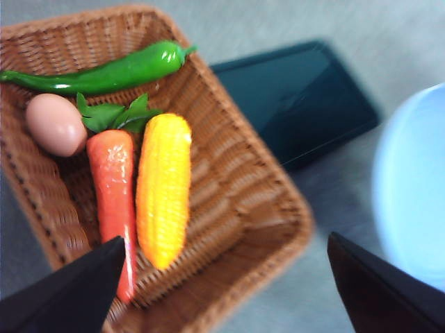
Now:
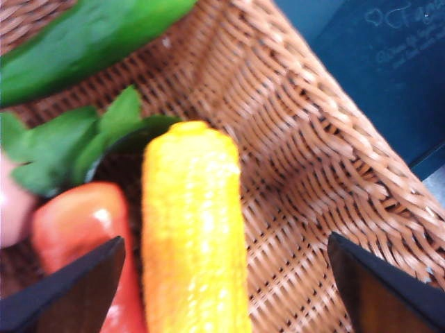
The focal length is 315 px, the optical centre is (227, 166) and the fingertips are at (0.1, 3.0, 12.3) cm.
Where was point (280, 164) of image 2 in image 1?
[209, 149]
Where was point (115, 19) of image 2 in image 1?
[143, 66]
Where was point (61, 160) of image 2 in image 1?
[105, 120]
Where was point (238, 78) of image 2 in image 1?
[193, 106]
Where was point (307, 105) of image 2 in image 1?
[223, 117]
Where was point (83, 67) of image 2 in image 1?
[120, 84]
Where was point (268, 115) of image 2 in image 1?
[205, 123]
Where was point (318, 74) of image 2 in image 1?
[229, 104]
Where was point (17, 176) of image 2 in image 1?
[83, 121]
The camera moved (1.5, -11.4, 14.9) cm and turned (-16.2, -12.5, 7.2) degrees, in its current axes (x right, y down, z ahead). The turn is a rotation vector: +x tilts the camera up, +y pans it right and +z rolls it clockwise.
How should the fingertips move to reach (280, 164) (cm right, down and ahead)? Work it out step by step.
Same point in image 1: (209, 149)
Lens distortion: small
Without the rotation = (209, 149) rotated by (16.2, 12.5, -7.2) degrees = (271, 53)
Shift in y = 53 − 164 = -111 px
Pixels from centre = 53 − 166 = -113 px
Depth = (focal length × move down − pixels from centre × move ahead) / shift = (315 × (-11.4) − (-113) × 14.9) / (-111) = (-3591 − (-1683.7)) / (-111) = -1907.3 / (-111) = 17.2 cm
Right of the camera = (x − centre x) × depth / focal length = (280 − 227) × 17.2 / 315 = 2.9 cm
Down from the camera = (y − centre y) × depth / focal length = (164 − 166) × 17.2 / 315 = -0.1 cm
Offset = (right, down, depth) − fingertips = (2.9, -0.1, 17.2) − (0.1, 3.0, 12.3) = (2.8, -3.1, 4.9) cm
Between the fingers? no
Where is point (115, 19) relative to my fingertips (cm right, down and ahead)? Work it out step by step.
Same point in image 1: (143, 66)
Lens distortion: small
Without the rotation = (143, 66) rotated by (16.2, 12.5, -7.2) degrees = (189, -29)
Shift in x = 189 − 115 = 74 px
Pixels from centre = 189 − 227 = -38 px
Depth = (focal length × move right − pixels from centre × move ahead) / shift = (315 × 1.5 − (-38) × 14.9) / 74 = (472.5 − (-566.2)) / 74 = 1038.7 / 74 = 14.0 cm
Right of the camera = (x − centre x) × depth / focal length = (115 − 227) × 14.0 / 315 = -5.0 cm
Down from the camera = (y − centre y) × depth / focal length = (19 − 166) × 14.0 / 315 = -6.5 cm
Offset = (right, down, depth) − fingertips = (-5.0, -6.5, 14.0) − (0.1, 3.0, 12.3) = (-5.1, -9.5, 1.7) cm
Between the fingers? no
